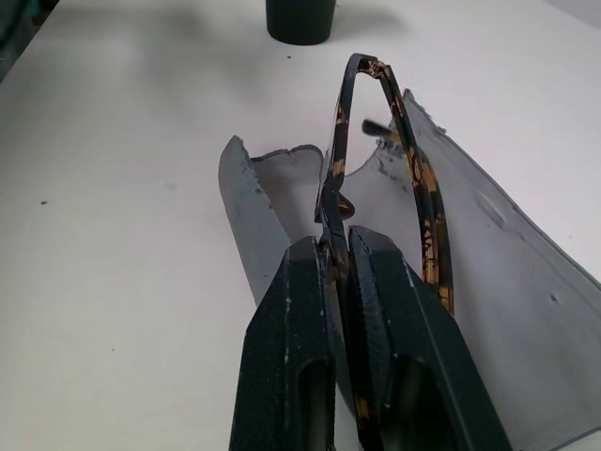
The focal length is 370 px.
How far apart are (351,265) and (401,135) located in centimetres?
6.2

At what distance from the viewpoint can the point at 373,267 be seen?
7.3cm

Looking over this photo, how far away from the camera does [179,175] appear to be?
200mm

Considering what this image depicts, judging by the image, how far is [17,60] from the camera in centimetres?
27.2

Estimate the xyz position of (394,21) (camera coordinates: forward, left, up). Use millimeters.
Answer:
(371, -97, 202)

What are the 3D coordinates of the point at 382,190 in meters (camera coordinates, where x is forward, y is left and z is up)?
(0.183, -0.041, 0.016)

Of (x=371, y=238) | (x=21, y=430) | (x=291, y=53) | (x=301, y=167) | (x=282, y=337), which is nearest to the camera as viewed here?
(x=282, y=337)

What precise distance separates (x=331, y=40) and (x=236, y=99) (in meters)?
0.13

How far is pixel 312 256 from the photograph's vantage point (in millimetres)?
78

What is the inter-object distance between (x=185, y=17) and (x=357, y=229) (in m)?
0.34

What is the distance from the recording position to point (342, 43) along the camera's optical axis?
32.5 centimetres

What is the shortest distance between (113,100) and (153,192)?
9.7cm

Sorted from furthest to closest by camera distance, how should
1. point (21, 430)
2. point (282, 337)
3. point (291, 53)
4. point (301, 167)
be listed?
point (291, 53), point (301, 167), point (21, 430), point (282, 337)

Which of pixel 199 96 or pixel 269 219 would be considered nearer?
pixel 269 219

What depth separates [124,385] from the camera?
128 millimetres

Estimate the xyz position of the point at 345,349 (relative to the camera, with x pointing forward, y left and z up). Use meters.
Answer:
(0.073, -0.009, -0.025)

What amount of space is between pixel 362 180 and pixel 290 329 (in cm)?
14.0

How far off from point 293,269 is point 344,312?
1.4cm

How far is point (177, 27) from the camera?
321 millimetres

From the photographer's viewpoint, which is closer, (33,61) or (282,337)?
(282,337)

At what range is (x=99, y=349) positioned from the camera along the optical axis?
136 mm

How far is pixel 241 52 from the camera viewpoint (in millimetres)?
301

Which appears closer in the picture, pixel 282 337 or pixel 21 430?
pixel 282 337
